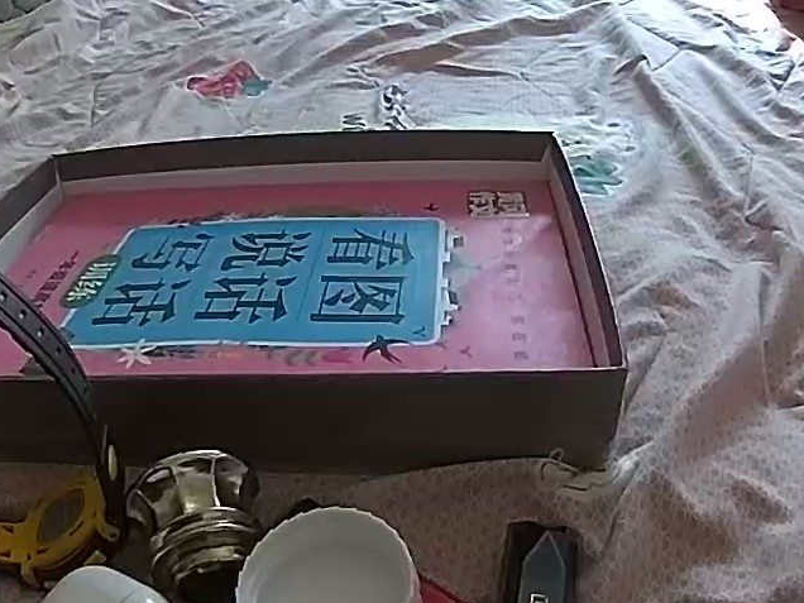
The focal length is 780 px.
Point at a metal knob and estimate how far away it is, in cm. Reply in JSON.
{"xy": [194, 510], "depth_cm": 21.8}
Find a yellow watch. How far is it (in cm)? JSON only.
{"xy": [52, 522], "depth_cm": 23.8}
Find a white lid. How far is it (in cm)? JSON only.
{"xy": [326, 594], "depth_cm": 21.0}
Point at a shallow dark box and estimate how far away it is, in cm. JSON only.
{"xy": [242, 415], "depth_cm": 24.8}
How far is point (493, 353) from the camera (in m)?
0.30
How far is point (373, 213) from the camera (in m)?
0.40
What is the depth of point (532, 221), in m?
0.39
